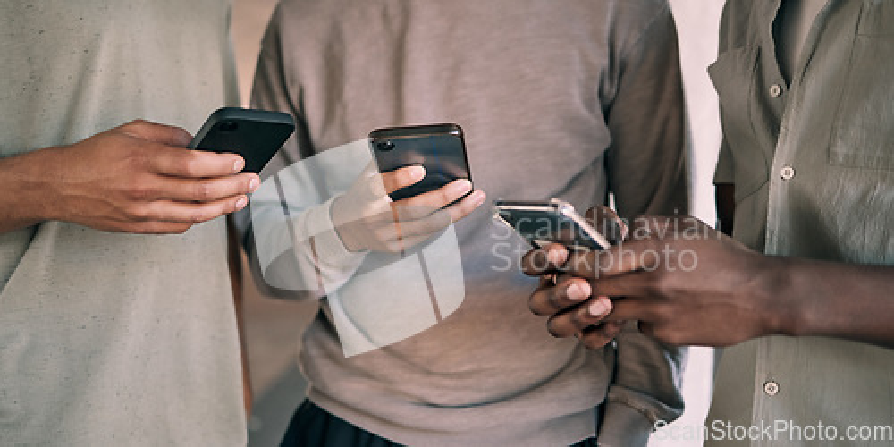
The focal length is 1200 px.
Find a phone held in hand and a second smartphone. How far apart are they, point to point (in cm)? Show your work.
Phone held in hand: at (549, 224), depth ≈ 88.7 cm
Second smartphone: at (422, 152), depth ≈ 92.6 cm
Gap in the image plane ≈ 11.0 cm
Depth gap = 92.6 - 88.7 = 3.9 cm
Straight-line distance = √(gap in the image plane² + depth gap²) = √(11.0² + 3.9²) = 11.7 cm
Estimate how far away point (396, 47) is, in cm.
110.4
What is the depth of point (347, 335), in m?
1.076
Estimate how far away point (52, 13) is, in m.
0.981
